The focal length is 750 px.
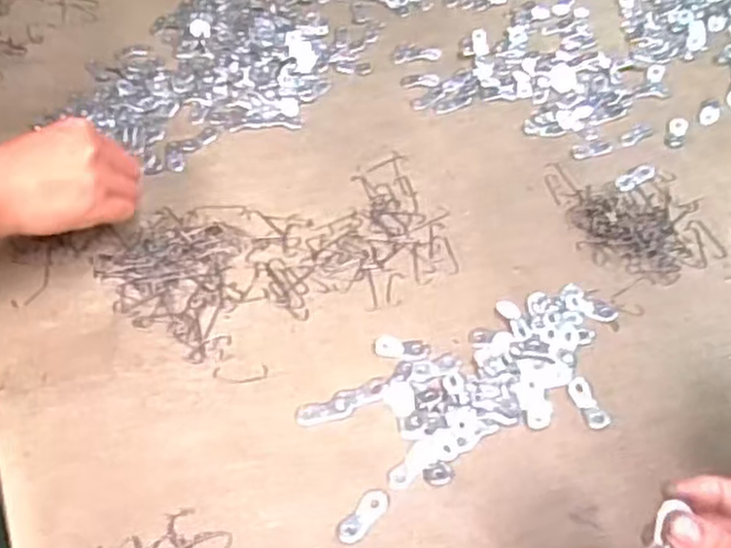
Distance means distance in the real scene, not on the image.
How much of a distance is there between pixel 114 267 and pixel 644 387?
40.3cm

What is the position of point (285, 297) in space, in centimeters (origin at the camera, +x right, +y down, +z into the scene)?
(-6.1, 1.8, 56.6)

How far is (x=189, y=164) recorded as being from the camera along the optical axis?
65.3cm

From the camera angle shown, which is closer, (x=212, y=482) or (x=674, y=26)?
(x=212, y=482)

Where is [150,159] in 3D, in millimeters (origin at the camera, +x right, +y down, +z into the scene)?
(-189, -100, 652)

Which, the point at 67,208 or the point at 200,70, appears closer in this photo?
the point at 67,208

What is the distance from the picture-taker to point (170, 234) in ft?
1.955

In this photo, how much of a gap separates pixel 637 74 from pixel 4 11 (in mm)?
657

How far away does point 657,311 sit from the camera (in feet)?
1.868

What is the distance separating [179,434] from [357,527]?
0.134 m

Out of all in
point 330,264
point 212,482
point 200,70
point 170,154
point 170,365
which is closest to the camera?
point 212,482

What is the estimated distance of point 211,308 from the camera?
558 mm

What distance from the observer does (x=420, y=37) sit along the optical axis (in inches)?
30.51

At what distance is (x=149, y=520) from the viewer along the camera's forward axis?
18.01 inches

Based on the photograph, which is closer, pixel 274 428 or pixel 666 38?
pixel 274 428

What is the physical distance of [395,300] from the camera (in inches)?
22.41

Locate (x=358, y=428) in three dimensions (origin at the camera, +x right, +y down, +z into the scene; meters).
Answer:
(-0.005, 0.104, 0.499)

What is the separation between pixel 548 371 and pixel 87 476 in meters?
0.316

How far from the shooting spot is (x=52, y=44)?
75.7cm

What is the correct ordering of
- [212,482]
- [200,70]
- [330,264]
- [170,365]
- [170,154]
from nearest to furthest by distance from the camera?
1. [212,482]
2. [170,365]
3. [330,264]
4. [170,154]
5. [200,70]

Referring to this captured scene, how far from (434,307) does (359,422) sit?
114mm

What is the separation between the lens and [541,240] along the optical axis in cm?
60.8

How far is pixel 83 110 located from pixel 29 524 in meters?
0.375
